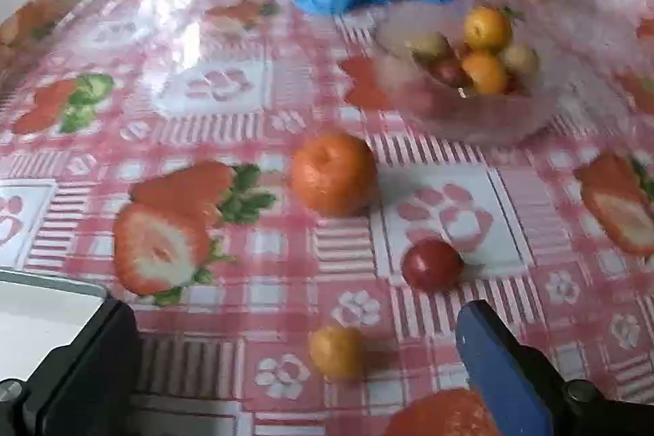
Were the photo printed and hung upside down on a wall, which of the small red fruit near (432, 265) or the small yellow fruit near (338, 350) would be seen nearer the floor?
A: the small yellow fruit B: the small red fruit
B
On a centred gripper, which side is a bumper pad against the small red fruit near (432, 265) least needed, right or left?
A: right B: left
B
